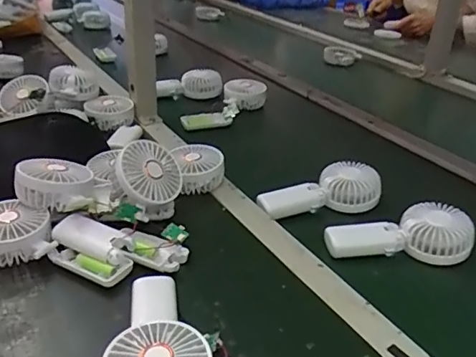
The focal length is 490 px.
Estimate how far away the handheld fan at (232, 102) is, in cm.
96.5
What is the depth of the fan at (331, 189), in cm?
71.1
